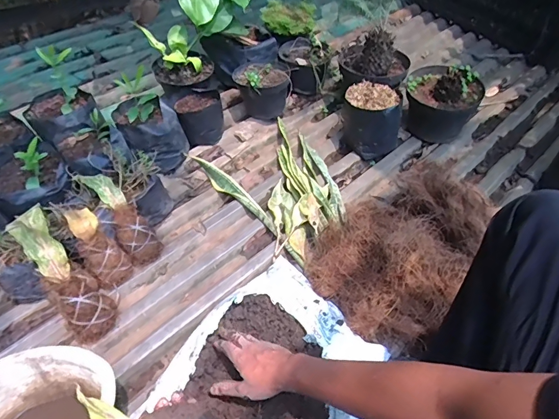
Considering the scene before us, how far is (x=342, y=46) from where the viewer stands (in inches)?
56.95

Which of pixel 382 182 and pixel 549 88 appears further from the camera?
pixel 549 88

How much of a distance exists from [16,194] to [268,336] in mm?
627

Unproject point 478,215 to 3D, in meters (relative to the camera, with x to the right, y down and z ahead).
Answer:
(0.408, 0.012, 0.755)

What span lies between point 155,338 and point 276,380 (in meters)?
0.331

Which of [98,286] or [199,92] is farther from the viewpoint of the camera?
[199,92]

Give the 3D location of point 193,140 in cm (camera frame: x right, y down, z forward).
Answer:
(-24.2, -19.6, 112.8)

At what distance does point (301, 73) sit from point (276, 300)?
767 mm

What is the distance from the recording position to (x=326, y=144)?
1145 mm

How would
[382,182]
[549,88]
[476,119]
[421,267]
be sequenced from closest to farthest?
1. [421,267]
2. [382,182]
3. [476,119]
4. [549,88]

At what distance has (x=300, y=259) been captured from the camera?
87.0cm

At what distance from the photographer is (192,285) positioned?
86.8 centimetres

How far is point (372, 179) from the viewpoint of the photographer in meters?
1.042

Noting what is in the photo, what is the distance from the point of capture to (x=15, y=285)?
0.791m

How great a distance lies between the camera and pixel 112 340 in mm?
799

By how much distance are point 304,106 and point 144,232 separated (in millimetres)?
671

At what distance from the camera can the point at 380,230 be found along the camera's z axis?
0.791 m

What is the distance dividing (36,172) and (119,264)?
287 mm

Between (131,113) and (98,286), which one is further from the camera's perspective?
(131,113)

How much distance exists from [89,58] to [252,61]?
2.063 ft

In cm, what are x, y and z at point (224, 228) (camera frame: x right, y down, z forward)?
(-13.4, 4.7, 98.0)

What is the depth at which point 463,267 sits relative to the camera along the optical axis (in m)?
0.682

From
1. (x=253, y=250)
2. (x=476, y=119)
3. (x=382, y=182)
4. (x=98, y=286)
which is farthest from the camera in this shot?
(x=476, y=119)
